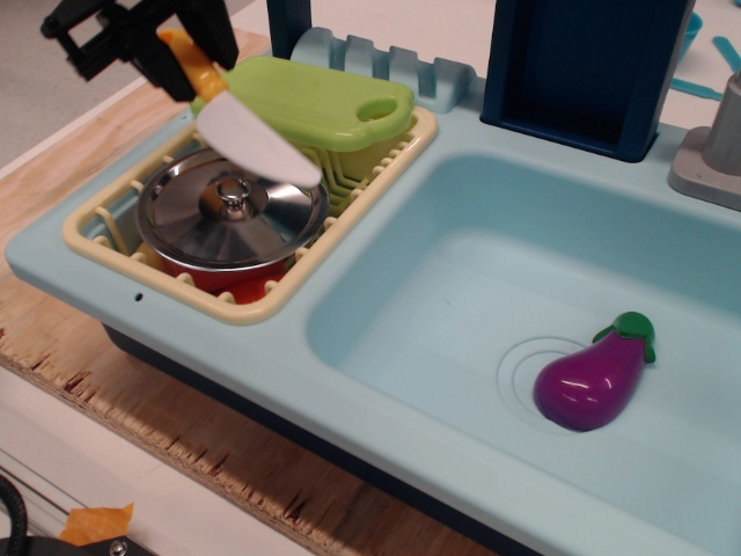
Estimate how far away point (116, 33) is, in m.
0.32
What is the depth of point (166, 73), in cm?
34.1
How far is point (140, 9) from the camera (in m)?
0.33
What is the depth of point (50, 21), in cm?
30.6
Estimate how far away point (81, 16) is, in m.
0.30
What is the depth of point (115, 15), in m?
0.32
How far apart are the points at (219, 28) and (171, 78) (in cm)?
3.4
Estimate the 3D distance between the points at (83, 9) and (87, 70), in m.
0.03
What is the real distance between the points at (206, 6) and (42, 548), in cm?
24.6
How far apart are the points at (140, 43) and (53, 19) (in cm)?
3.7
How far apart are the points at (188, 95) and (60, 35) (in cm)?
6.9
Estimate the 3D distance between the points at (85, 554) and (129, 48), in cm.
21.6
